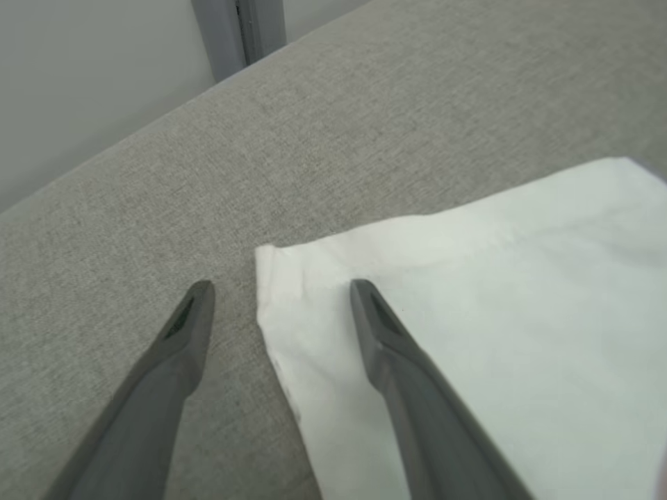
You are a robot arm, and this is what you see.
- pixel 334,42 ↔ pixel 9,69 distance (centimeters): 31.2
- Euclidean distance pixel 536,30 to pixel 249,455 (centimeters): 21.3
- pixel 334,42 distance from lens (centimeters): 16.8
